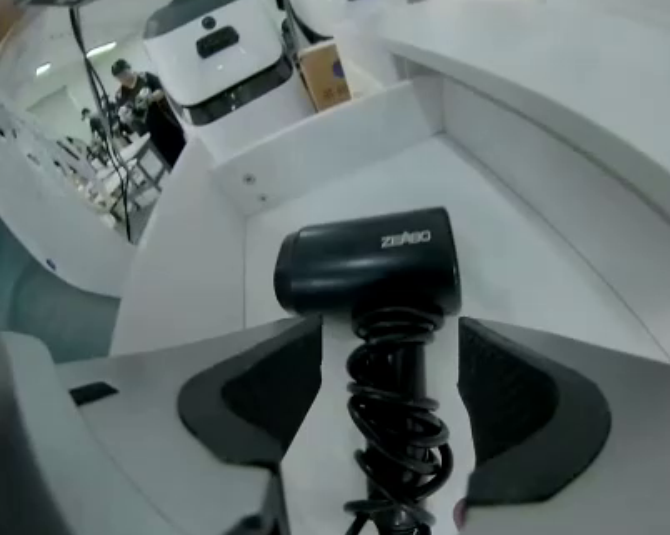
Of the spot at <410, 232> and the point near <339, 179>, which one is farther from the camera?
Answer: It's the point near <339, 179>.
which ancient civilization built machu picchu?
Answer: the inca built machu picchu.
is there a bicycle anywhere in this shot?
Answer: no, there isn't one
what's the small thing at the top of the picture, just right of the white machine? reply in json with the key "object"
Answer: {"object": "cardboard box"}
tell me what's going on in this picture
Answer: a gripper's two dark-tipped fingers are on either side of a black hair dryer with its cord coiled around the handle, over a white surface, with a person in dark clothes in the background.
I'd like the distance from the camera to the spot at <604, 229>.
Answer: About 0.106m.
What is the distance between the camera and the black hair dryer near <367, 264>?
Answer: Maybe 0.140m.
